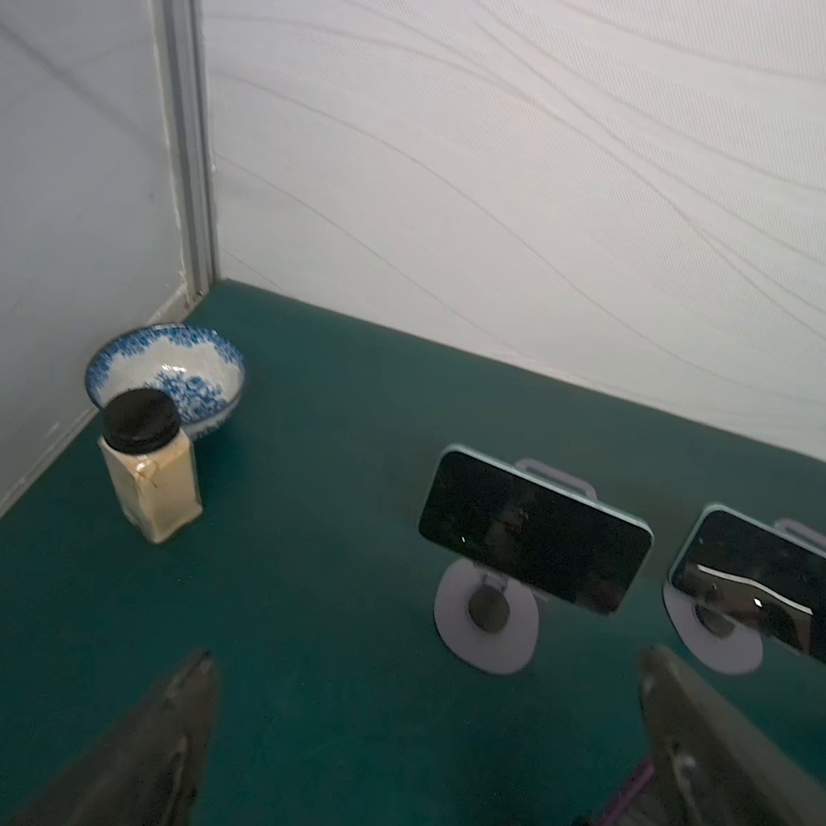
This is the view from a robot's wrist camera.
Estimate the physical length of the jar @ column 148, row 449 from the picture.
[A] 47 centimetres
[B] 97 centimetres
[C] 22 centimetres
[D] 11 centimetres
[D] 11 centimetres
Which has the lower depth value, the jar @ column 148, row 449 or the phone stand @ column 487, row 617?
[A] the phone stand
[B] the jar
[B] the jar
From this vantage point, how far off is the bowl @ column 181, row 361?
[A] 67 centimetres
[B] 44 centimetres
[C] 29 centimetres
[B] 44 centimetres
